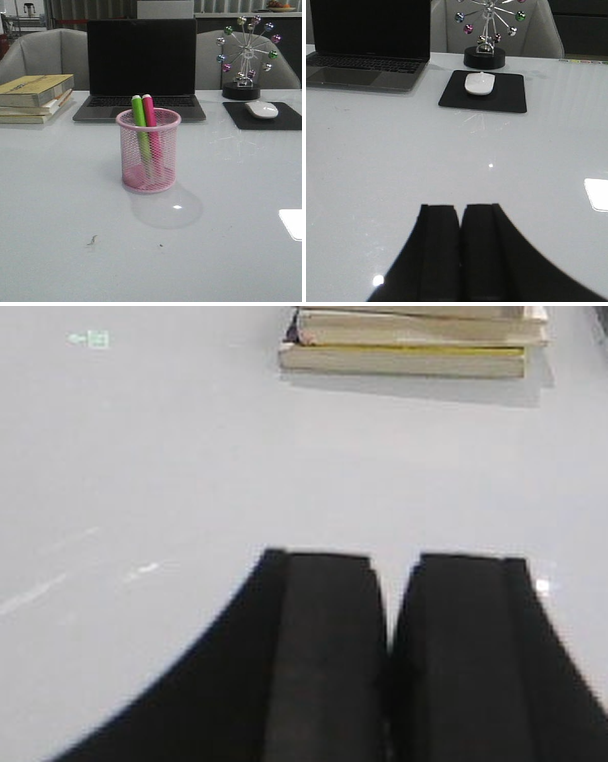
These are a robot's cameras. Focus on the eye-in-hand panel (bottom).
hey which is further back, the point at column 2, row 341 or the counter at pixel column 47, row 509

the point at column 2, row 341

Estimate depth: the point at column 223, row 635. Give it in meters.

0.099 meters

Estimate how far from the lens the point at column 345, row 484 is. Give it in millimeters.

504 millimeters

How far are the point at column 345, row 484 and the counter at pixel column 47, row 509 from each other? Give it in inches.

5.6 inches

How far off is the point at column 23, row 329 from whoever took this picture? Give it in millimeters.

702 millimeters

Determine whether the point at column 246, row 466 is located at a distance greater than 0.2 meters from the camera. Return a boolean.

true

